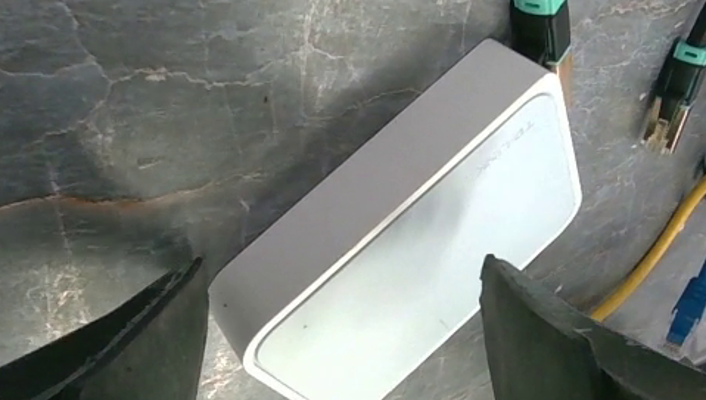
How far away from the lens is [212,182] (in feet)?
0.465

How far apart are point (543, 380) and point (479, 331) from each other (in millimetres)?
168

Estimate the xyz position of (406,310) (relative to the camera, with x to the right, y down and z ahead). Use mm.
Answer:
(15, 30, 176)

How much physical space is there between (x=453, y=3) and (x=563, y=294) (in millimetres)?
184

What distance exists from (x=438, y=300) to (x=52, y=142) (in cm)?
11.1

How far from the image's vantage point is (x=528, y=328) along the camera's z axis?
106 millimetres

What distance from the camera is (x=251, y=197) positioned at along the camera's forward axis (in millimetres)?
151

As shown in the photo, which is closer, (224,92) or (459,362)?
(224,92)

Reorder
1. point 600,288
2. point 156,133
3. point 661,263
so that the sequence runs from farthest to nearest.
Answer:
point 661,263 > point 600,288 > point 156,133

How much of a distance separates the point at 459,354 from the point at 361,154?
0.138 metres

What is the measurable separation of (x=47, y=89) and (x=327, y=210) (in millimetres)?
68

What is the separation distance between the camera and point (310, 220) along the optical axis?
155 millimetres

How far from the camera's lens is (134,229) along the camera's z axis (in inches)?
5.39

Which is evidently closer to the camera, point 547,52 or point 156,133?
point 156,133

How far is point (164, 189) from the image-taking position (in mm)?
135

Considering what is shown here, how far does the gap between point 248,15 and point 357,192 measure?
5.0 cm

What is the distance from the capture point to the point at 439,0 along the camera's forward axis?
14.9 centimetres

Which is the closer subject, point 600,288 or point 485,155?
point 485,155

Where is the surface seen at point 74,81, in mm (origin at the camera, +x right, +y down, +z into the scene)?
(-49, -21, 112)

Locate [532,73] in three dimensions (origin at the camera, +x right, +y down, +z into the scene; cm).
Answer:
(4.3, -3.1, 15.4)

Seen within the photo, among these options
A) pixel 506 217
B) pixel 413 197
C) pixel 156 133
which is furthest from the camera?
pixel 506 217

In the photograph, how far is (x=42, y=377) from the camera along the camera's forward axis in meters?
0.079

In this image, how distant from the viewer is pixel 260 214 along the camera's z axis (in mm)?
155
